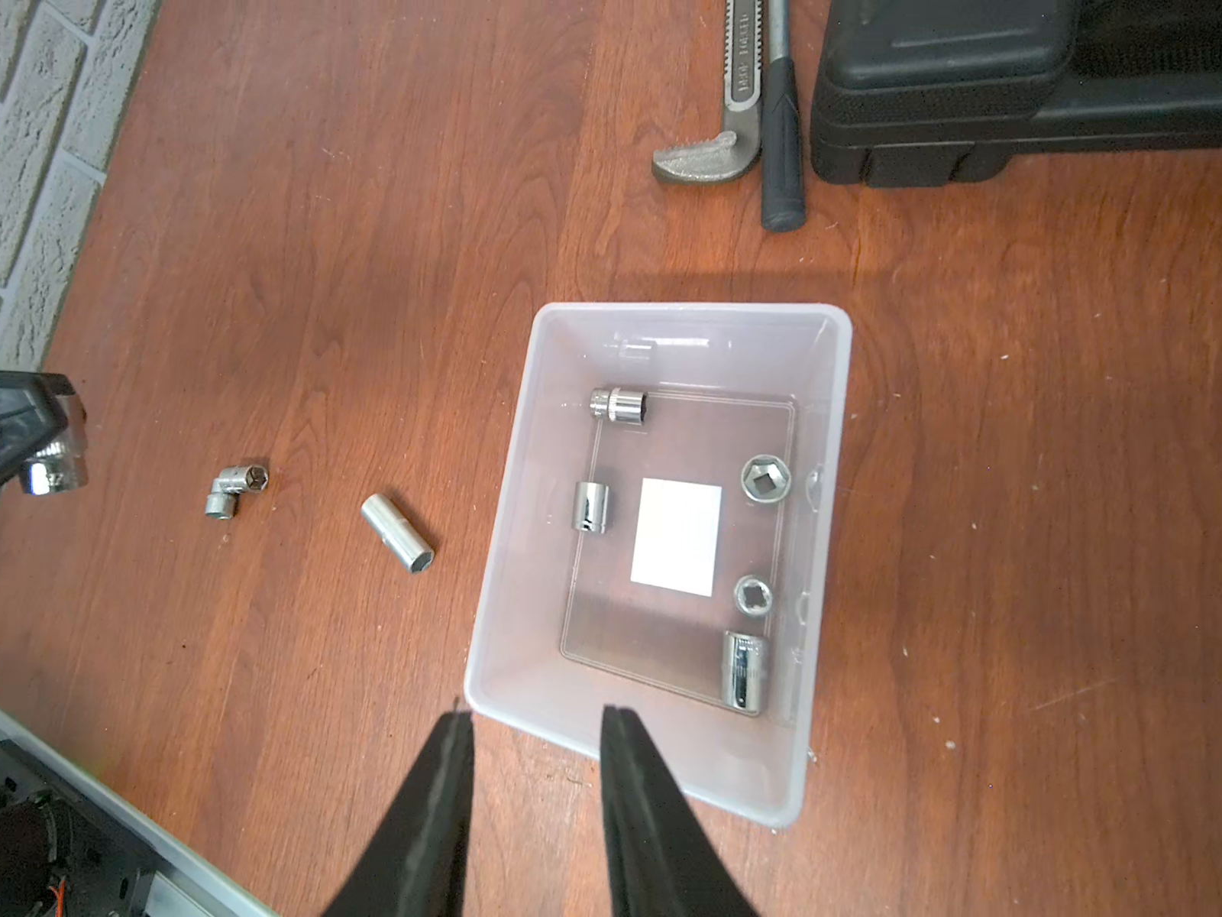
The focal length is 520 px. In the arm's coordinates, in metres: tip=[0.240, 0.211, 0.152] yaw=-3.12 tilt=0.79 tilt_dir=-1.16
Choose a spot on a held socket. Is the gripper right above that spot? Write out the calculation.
Held socket: at (54, 470)
Spot straight below the gripper: (664, 658)
Gap right in the picture ≈ -0.151 m
Gap up in the picture ≈ 0.057 m
Picture right, in the arm's axes = (cos(yaw), sin(yaw)) = (cos(-3.12), sin(-3.12)) = (-1.000, -0.022)
Picture up, in the arm's axes = (-sin(yaw), cos(yaw)) = (0.022, -1.000)
Move = gap right × picture right + gap up × picture up = -0.151 × (-1.000, -0.022) + 0.057 × (0.022, -1.000) = (0.152, -0.054) m
Target = tip + move = (0.240, 0.211) + (0.152, -0.054) = (0.392, 0.157) m
Distance to move = √(0.152² + (-0.054)²) = 0.161 m
Lined up (within 0.02 m)? 0.161 ≥ 0.02, so no
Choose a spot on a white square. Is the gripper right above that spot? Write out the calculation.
White square: at (675, 534)
Spot straight below the gripper: (664, 658)
Gap right in the picture ≈ 0.008 m
Gap up in the picture ≈ 0.050 m
Picture right, in the arm's axes = (cos(yaw), sin(yaw)) = (cos(-3.12), sin(-3.12)) = (-1.000, -0.022)
Picture up, in the arm's axes = (-sin(yaw), cos(yaw)) = (0.022, -1.000)
Move = gap right × picture right + gap up × picture up = 0.008 × (-1.000, -0.022) + 0.050 × (0.022, -1.000) = (-0.007, -0.050) m
Target = tip + move = (0.240, 0.211) + (-0.007, -0.050) = (0.233, 0.161) m
Distance to move = √((-0.007)² + (-0.050)²) = 0.050 m
Lined up (within 0.02 m)? 0.050 ≥ 0.02, so no
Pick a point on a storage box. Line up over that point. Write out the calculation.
Storage box: at (667, 318)
Spot straight below the gripper: (664, 658)
Gap right in the picture ≈ 0.018 m
Gap up in the picture ≈ 0.117 m
Picture right, in the arm's axes = (cos(yaw), sin(yaw)) = (cos(-3.12), sin(-3.12)) = (-1.000, -0.022)
Picture up, in the arm's axes = (-sin(yaw), cos(yaw)) = (0.022, -1.000)
Move = gap right × picture right + gap up × picture up = 0.018 × (-1.000, -0.022) + 0.117 × (0.022, -1.000) = (-0.015, -0.117) m
Target = tip + move = (0.240, 0.211) + (-0.015, -0.117) = (0.225, 0.094) m
Distance to move = √((-0.015)² + (-0.117)²) = 0.118 m
Lined up before the move (within 0.02 m)? 0.118 ≥ 0.02, so no
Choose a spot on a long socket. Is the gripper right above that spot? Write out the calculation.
Long socket: at (399, 530)
Spot straight below the gripper: (664, 658)
Gap right in the picture ≈ -0.138 m
Gap up in the picture ≈ 0.056 m
Picture right, in the arm's axes = (cos(yaw), sin(yaw)) = (cos(-3.12), sin(-3.12)) = (-1.000, -0.022)
Picture up, in the arm's axes = (-sin(yaw), cos(yaw)) = (0.022, -1.000)
Move = gap right × picture right + gap up × picture up = -0.138 × (-1.000, -0.022) + 0.056 × (0.022, -1.000) = (0.139, -0.053) m
Target = tip + move = (0.240, 0.211) + (0.139, -0.053) = (0.379, 0.158) m
Distance to move = √(0.139² + (-0.053)²) = 0.149 m
Lined up (within 0.02 m)? 0.149 ≥ 0.02, so no
